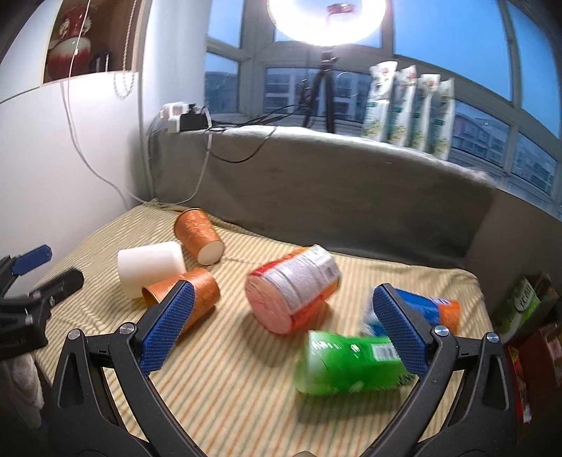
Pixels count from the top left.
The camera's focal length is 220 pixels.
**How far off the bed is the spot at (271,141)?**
It's 17.3 centimetres up.

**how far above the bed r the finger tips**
I'd estimate 14.1 centimetres.

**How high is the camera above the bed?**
The camera is at 23.7 centimetres.

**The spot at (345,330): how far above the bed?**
Its height is 0.0 centimetres.

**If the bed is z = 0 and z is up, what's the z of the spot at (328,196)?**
Its height is 8.2 centimetres.

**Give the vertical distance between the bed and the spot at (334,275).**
Its height is 5.9 centimetres.

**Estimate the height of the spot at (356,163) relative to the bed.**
It's 15.4 centimetres up.

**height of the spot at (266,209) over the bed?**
Its height is 3.3 centimetres.

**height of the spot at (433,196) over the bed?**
It's 12.6 centimetres up.

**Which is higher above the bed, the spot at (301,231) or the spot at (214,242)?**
The spot at (214,242) is higher.

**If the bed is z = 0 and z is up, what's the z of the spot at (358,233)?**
It's 1.7 centimetres up.

